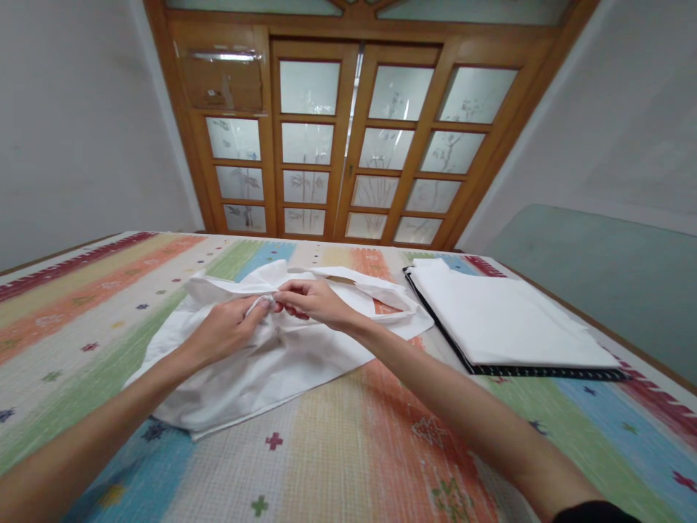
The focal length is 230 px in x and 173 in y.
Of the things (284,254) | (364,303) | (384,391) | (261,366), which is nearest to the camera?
(261,366)

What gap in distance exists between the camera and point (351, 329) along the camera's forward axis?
0.951 feet

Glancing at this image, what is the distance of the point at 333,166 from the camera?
1.904 meters

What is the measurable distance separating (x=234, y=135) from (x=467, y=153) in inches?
72.31

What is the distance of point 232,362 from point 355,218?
2170 mm

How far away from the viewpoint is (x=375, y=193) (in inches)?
83.87

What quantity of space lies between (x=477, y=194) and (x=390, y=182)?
774 mm

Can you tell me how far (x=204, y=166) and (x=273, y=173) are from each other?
59.2 centimetres

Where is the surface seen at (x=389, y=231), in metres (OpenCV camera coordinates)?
(0.405, -0.412, 2.402)

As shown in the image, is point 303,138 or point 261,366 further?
point 303,138

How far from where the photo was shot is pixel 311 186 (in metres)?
2.029

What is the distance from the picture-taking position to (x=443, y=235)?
250.3 cm

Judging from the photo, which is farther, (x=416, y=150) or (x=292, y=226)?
(x=292, y=226)

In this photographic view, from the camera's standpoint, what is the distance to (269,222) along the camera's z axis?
2.254 m

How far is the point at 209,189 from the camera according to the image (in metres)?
1.899

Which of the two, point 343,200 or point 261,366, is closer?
point 261,366

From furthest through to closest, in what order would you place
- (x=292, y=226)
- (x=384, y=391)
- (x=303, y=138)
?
(x=292, y=226)
(x=303, y=138)
(x=384, y=391)

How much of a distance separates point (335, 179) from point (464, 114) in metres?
1.038

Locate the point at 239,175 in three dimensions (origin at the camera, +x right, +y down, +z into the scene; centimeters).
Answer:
(-97.4, -101.3, 190.3)

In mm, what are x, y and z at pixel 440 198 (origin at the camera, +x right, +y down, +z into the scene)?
(817, -760, 2196)

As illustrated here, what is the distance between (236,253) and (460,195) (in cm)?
212.7

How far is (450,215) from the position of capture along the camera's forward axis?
2.263m

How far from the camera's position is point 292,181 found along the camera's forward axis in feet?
6.527
